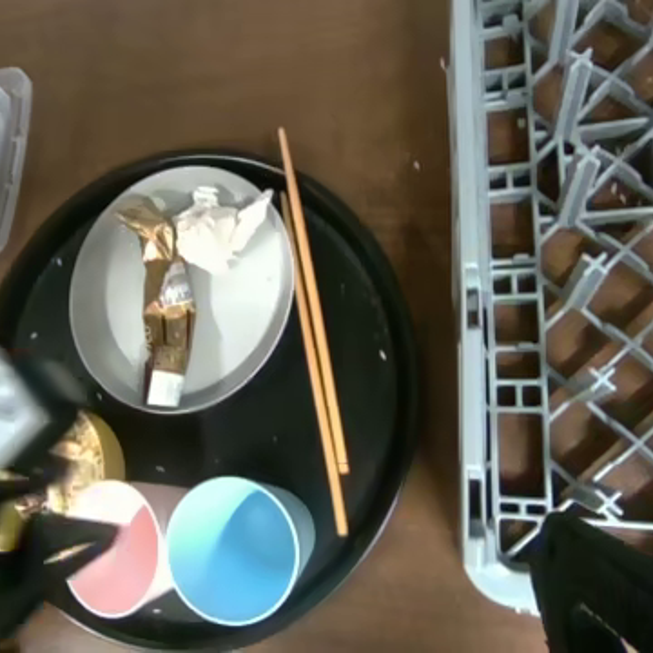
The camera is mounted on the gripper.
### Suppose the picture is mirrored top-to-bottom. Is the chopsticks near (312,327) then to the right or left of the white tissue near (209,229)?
Right.

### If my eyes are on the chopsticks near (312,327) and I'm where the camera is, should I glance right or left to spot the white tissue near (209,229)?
Left.

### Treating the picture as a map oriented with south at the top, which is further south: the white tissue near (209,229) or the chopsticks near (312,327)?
The white tissue.

